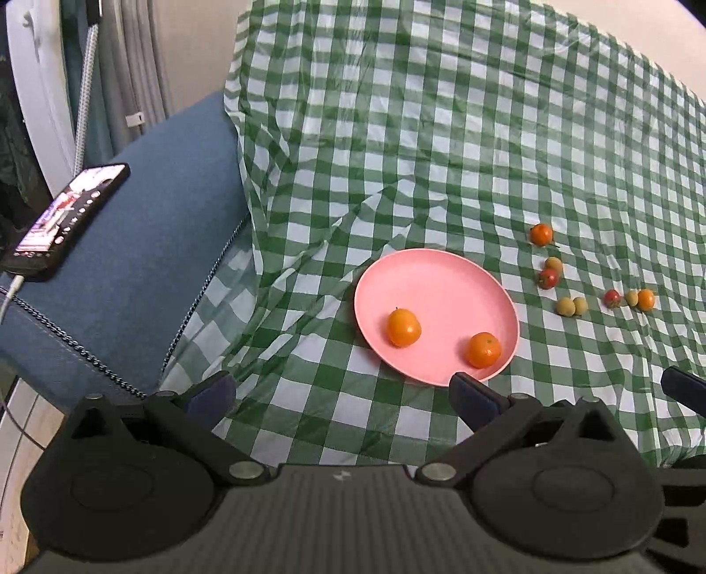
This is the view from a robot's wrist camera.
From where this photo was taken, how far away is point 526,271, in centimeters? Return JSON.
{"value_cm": 44.4}

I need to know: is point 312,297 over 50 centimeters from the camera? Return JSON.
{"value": false}

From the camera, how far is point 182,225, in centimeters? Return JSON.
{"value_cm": 29.1}

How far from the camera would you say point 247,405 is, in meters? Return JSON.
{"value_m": 0.287}

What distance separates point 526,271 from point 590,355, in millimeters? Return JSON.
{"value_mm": 164}

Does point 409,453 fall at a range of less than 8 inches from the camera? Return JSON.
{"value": false}

